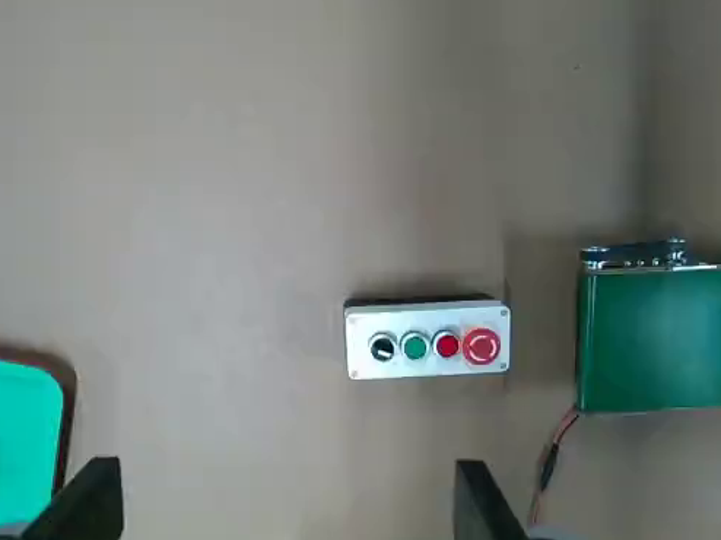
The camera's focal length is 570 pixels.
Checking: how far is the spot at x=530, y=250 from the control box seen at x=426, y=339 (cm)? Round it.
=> 17cm
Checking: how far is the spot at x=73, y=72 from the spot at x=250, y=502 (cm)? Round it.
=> 54cm
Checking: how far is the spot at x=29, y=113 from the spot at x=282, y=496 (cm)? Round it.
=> 53cm
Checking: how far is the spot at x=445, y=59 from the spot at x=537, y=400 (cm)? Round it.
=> 40cm
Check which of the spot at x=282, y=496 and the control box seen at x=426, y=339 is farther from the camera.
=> The spot at x=282, y=496
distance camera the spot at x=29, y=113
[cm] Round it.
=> 59cm
